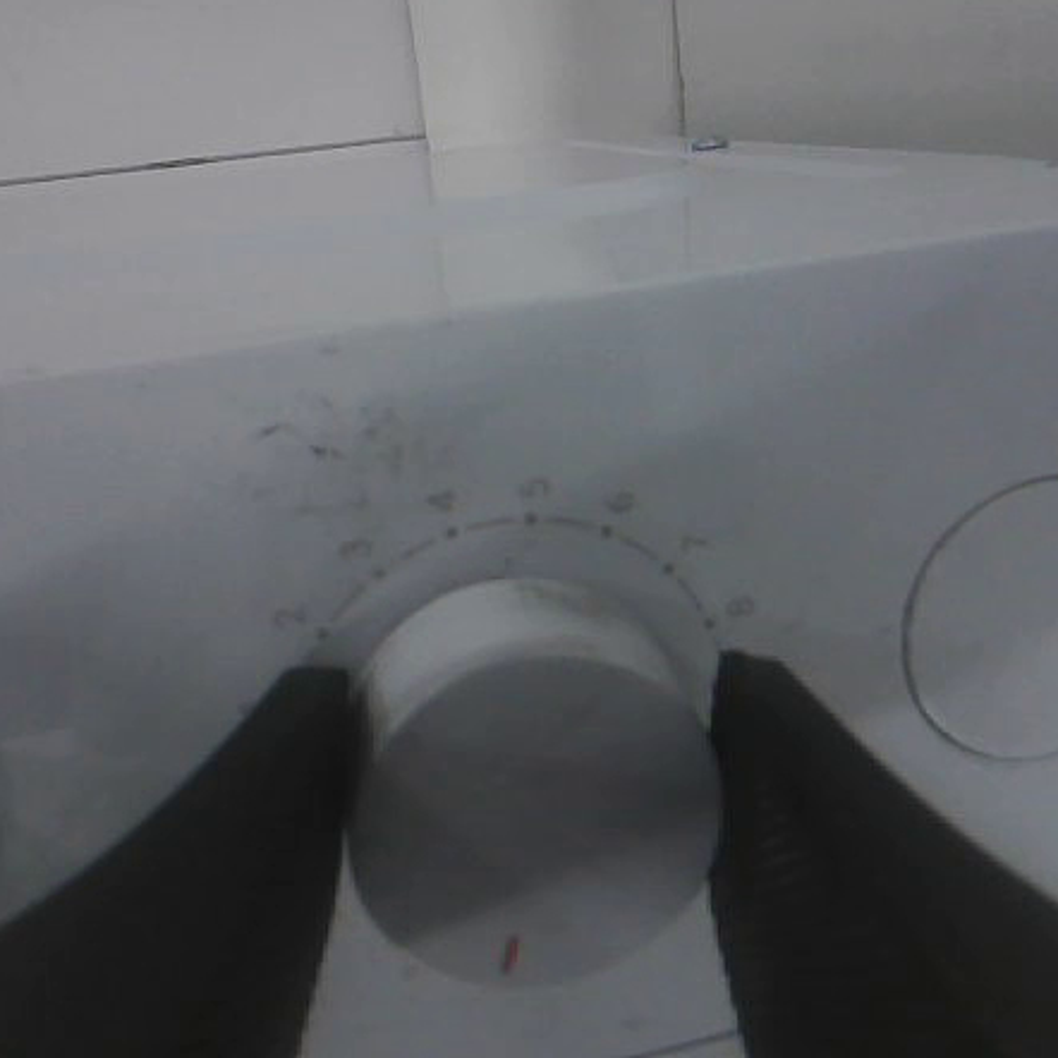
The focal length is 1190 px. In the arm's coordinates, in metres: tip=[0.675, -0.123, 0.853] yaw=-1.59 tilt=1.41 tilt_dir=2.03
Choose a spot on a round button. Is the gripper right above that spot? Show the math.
Round button: at (1040, 613)
Where the gripper would land: (525, 749)
Error right in the picture ≈ -0.009 m, ignoring height (the point only appears right of the landing spot because of the viewpoint)
Error up in the picture ≈ -0.004 m
Picture right, in the arm's axes = (cos(yaw), sin(yaw)) = (cos(-1.59), sin(-1.59)) = (-0.019, -1.000)
Picture up, in the arm's axes = (-sin(yaw), cos(yaw)) = (1.000, -0.019)
Move = error right · picture right + error up · picture up = -0.009 · (-0.019, -1.000) + (-0.004) · (1.000, -0.019) = (-0.004, 0.009) m
Target = tip + move = (0.675, -0.123) + (-0.004, 0.009) = (0.671, -0.114) m
Length of the move = √((-0.004)² + 0.009²) = 0.010 m
Lined up (within 0.02 m)? 0.010 < 0.02, so yes
